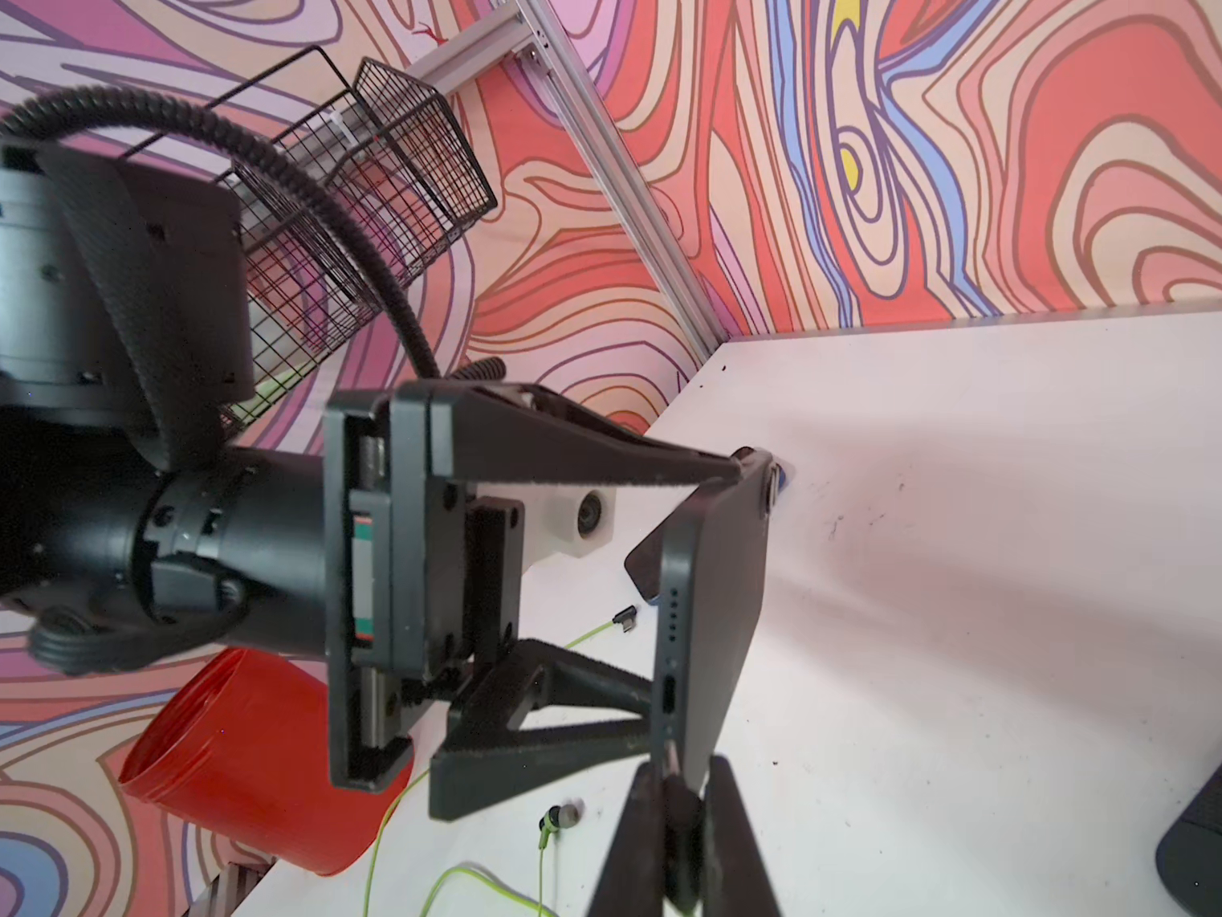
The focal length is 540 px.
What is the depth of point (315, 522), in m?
0.149
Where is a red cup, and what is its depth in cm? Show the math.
Pixel: (230, 757)
Edges: (167, 703), (378, 827)
Span in pixels = √((378 - 167)² + (827 - 703)²) = 245 px
Physical span ≈ 17.6 cm
Depth = focal length × physical span / span in pixels = 540 × 17.6 / 245 = 38.8 cm
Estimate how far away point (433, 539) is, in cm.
14.2
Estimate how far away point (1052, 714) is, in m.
0.235
